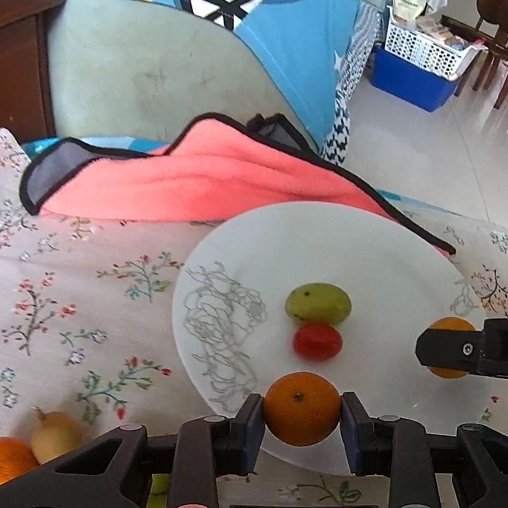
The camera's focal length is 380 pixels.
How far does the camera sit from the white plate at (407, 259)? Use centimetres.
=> 28.0 centimetres from the camera.
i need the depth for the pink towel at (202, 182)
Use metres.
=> The pink towel at (202, 182) sits about 0.268 metres away.
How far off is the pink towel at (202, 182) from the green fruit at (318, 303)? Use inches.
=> 5.4 inches
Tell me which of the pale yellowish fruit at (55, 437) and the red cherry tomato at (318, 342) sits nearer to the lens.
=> The pale yellowish fruit is nearer the lens.
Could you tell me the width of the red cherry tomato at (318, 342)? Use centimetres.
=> 2.8 centimetres
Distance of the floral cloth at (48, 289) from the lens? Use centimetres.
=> Close to 20.8 centimetres.
